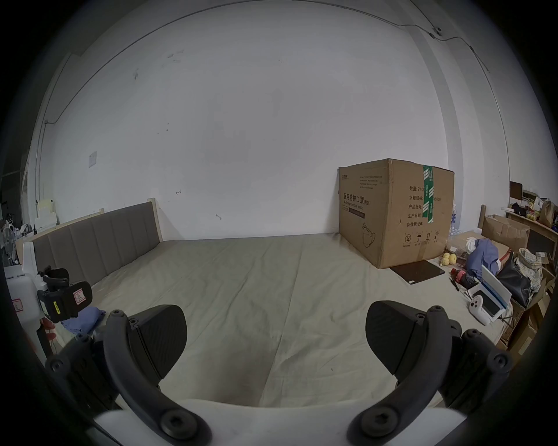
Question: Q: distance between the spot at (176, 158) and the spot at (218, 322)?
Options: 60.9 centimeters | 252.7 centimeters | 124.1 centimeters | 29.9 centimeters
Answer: 124.1 centimeters

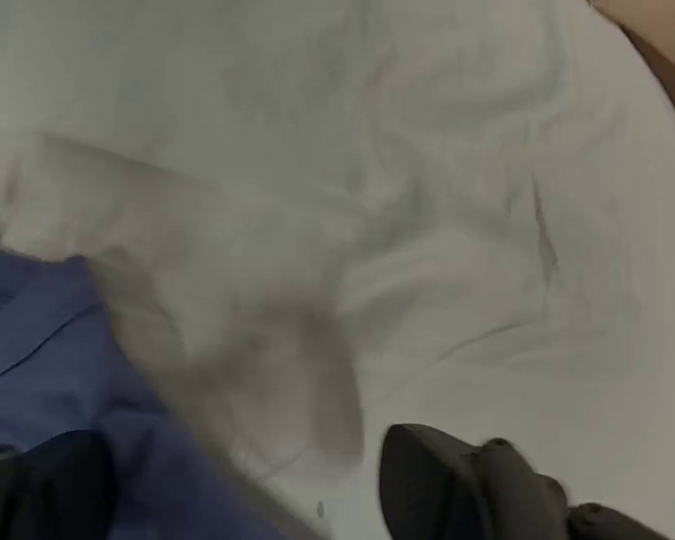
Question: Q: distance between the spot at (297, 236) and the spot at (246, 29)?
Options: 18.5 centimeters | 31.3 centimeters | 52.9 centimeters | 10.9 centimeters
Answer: 10.9 centimeters

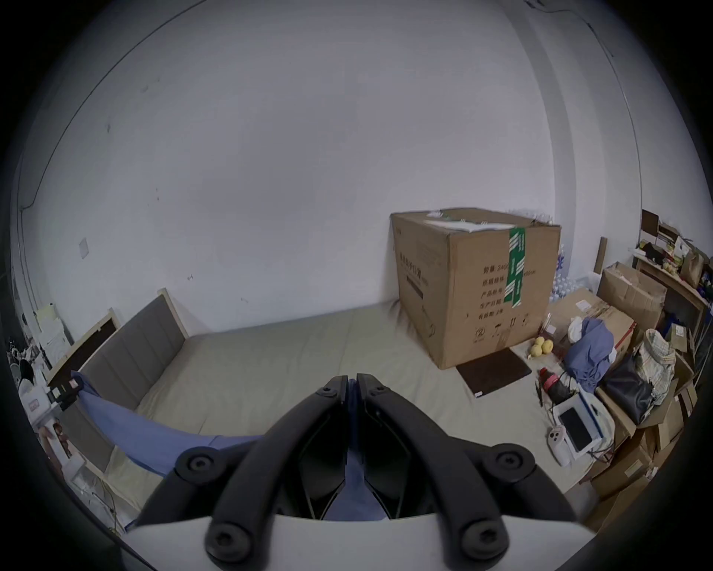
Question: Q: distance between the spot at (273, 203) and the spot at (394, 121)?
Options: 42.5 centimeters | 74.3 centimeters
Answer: 74.3 centimeters

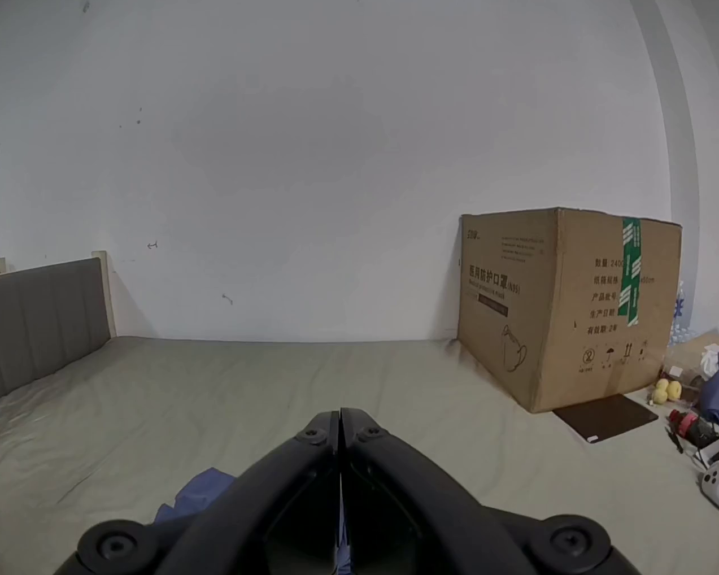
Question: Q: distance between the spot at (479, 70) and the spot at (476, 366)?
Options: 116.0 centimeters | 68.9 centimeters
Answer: 116.0 centimeters

